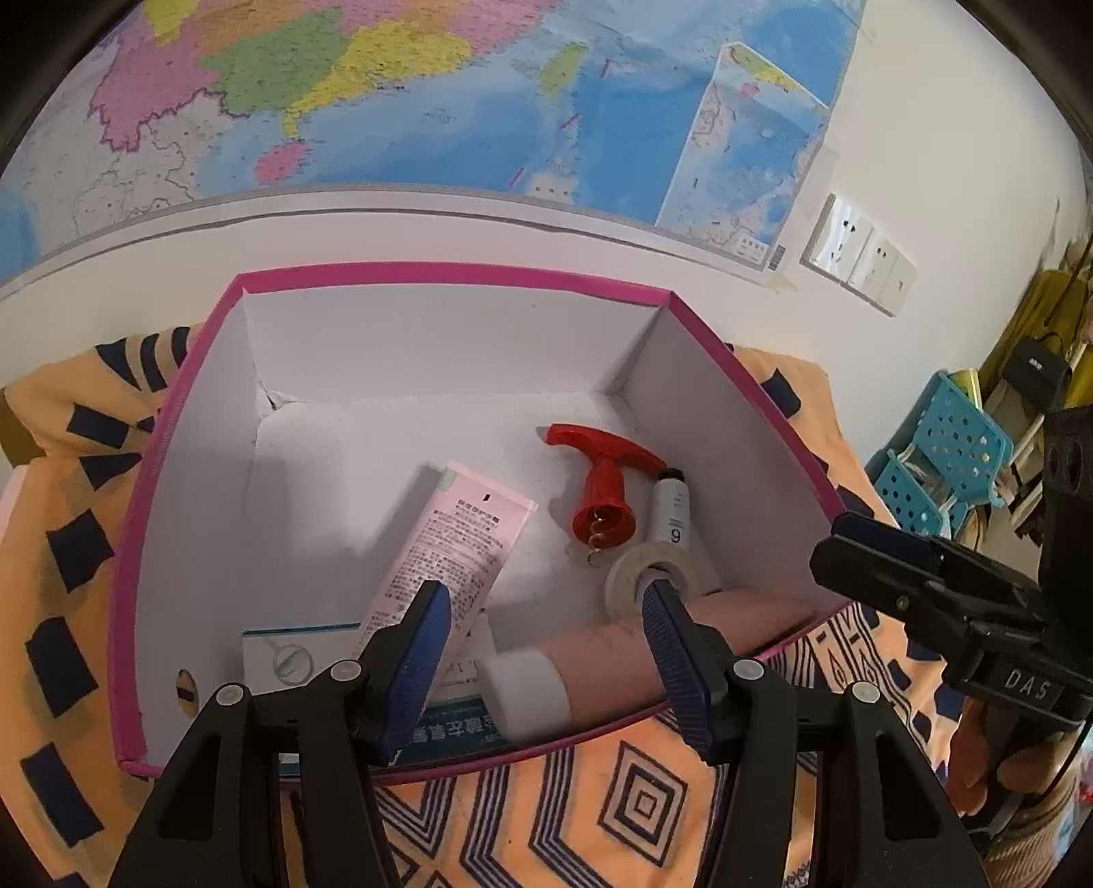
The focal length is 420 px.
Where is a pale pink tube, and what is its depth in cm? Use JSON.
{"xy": [451, 547], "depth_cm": 17.8}
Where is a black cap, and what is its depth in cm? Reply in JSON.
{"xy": [672, 474], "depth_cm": 27.4}
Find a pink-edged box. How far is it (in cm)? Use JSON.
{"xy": [438, 277], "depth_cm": 22.0}
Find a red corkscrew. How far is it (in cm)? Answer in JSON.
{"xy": [605, 489], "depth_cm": 24.8}
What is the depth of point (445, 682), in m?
0.17
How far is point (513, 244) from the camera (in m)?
0.26
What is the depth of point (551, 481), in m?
0.27
